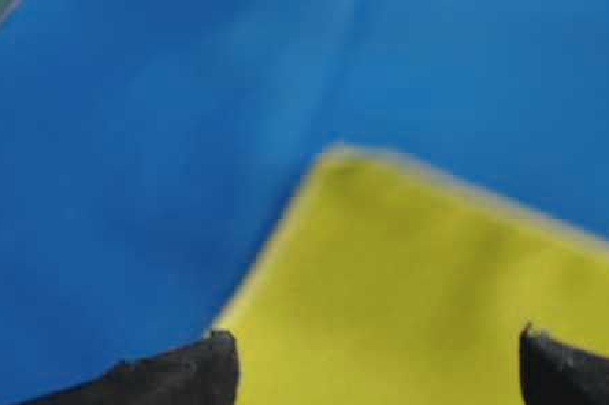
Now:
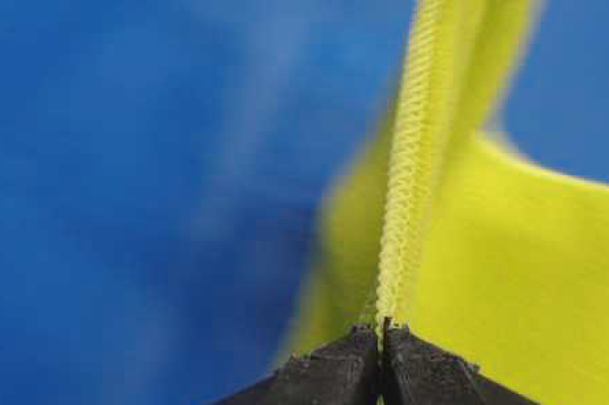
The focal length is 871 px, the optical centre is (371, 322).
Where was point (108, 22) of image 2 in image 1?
[154, 90]
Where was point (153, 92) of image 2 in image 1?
[191, 152]
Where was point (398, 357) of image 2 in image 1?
on the gripper
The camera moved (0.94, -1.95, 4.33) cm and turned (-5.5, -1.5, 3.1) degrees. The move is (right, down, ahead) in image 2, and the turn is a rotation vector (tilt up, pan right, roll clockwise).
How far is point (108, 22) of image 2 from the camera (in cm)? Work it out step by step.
Same point in image 1: (154, 90)
Lens distortion: small
Corrected for the turn = (154, 90) rotated by (5.5, 1.5, -3.1) degrees = (157, 12)
Disparity in x = 157 − 108 = 49 px
Pixels from centre = 157 − 371 = -214 px
Depth = (focal length × move right − pixels from centre × move ahead) / disparity = (871 × 0.94 − (-214) × 4.33) / 49 = (818.74 − (-926.62)) / 49 = 1745.36 / 49 = 35.6 cm
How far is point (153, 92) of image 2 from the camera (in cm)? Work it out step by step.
Same point in image 1: (191, 152)
Lens distortion: small
Corrected for the turn = (191, 152) rotated by (5.5, 1.5, -3.1) degrees = (199, 74)
Disparity in x = 199 − 153 = 46 px
Pixels from centre = 199 − 371 = -172 px
Depth = (focal length × move right − pixels from centre × move ahead) / disparity = (871 × 0.94 − (-172) × 4.33) / 46 = (818.74 − (-744.76)) / 46 = 1563.5 / 46 = 34.0 cm
